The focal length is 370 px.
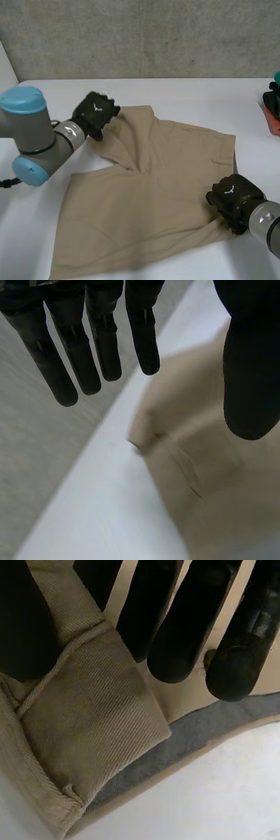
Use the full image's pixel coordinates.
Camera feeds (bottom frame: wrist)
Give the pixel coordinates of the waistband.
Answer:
(92, 712)

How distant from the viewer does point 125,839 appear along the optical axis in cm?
14.9

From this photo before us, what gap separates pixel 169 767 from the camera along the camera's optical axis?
0.17m

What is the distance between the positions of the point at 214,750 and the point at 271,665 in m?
0.09

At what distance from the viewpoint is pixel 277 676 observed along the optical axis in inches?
9.63

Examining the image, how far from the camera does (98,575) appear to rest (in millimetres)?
145

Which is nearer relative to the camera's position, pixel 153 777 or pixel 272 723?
pixel 153 777

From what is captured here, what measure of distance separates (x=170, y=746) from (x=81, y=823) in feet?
0.18

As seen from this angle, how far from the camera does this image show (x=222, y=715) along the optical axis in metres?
0.20

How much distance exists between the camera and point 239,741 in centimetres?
20.6

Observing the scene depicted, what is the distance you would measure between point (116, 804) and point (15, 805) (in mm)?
41

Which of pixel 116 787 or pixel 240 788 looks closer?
pixel 116 787

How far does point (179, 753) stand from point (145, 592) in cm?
7.9

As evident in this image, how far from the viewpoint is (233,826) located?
0.596 feet

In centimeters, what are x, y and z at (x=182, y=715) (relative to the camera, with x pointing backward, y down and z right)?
(-18.6, 0.8, 2.1)

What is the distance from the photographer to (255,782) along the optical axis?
200 mm

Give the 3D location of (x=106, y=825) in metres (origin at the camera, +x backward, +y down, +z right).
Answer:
(-0.147, 0.050, -0.014)
